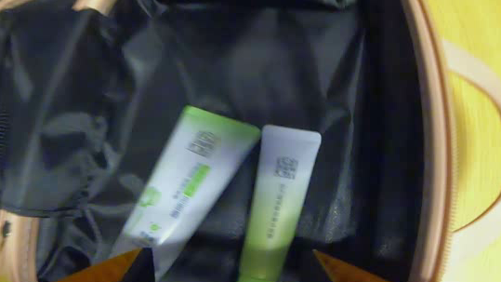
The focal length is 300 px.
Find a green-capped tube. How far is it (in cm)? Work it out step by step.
Position in the image: (277, 208)
Edge pixels: (249, 215), (297, 224)
Span in pixels = √((297 - 249)² + (224 - 215)²) = 49 px
Actual span ≈ 2.8 cm
Distance from the camera = focal length × actual span / span in pixels = 300 × 2.8 / 49 = 17.1 cm
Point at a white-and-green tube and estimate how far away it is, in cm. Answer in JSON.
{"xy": [188, 185], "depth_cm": 17.4}
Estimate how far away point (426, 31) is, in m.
0.114
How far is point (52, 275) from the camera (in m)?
0.155
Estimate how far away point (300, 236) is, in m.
0.156
